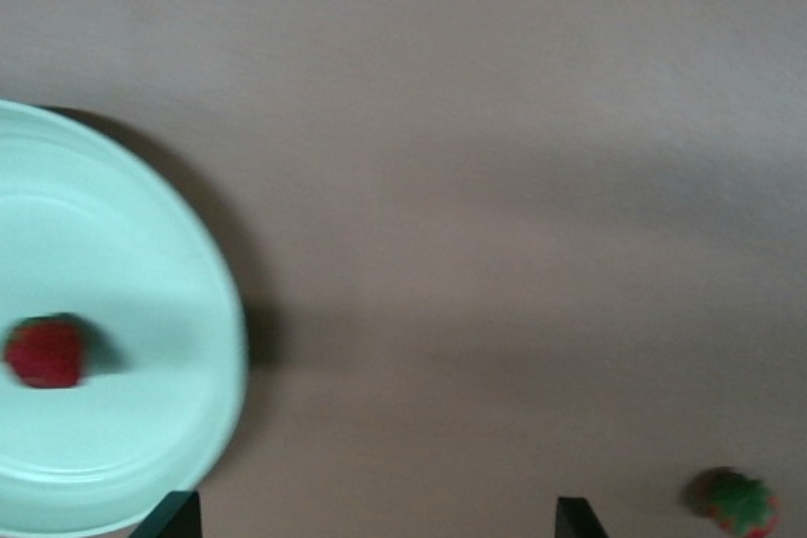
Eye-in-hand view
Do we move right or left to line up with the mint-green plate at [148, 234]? left
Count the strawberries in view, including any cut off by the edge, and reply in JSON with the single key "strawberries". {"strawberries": 2}
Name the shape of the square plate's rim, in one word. Round
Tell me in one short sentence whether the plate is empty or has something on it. The plate has a strawberry on it.
